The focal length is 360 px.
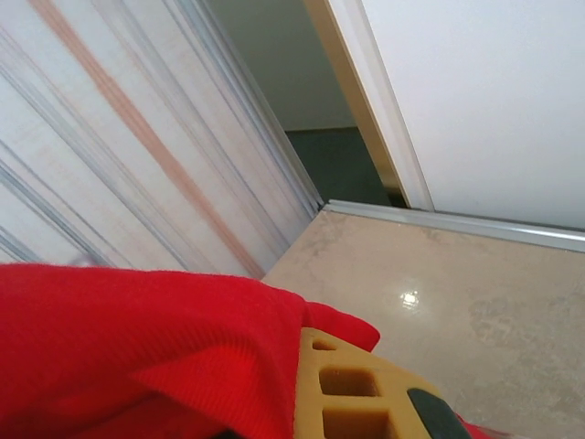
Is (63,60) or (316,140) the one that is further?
(316,140)

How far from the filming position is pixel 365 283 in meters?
0.696

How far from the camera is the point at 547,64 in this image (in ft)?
1.571

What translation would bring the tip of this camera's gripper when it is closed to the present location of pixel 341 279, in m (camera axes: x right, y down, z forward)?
(0.103, 0.093, 0.641)

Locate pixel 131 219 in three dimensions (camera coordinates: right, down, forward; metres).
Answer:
(-0.317, 0.003, 0.714)

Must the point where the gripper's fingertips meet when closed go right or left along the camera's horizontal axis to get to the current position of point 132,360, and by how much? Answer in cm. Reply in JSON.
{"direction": "left", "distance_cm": 2.3}

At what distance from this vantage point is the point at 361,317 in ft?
2.106

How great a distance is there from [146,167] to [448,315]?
0.614 metres

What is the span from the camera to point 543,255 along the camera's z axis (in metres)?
0.562

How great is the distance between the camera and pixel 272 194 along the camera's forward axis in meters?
0.924

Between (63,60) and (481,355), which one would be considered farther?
(63,60)

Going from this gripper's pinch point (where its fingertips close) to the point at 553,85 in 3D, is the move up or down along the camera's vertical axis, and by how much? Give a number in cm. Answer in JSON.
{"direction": "up", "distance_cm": 21.6}

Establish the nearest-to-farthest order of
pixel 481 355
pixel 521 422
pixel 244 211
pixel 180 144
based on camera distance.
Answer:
pixel 521 422
pixel 481 355
pixel 180 144
pixel 244 211

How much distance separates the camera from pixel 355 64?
0.690m

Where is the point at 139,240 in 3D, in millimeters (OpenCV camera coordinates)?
(-307, 46, 730)

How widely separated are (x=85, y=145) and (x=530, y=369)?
2.541 ft

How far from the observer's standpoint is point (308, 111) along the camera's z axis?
10.673 feet

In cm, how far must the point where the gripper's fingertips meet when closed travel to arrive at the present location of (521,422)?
47.5

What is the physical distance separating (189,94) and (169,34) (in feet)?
0.385

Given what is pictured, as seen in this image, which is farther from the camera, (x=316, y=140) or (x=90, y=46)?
(x=316, y=140)

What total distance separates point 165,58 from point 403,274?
0.623m

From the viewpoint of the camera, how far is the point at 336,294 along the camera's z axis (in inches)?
27.93

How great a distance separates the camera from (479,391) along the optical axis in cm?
46.6

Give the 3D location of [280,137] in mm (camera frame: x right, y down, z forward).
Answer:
(-25, -196, 886)

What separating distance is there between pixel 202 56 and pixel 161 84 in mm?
111

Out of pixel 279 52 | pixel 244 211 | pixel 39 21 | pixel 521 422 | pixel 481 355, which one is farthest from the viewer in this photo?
pixel 279 52

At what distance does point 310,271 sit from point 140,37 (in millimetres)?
577
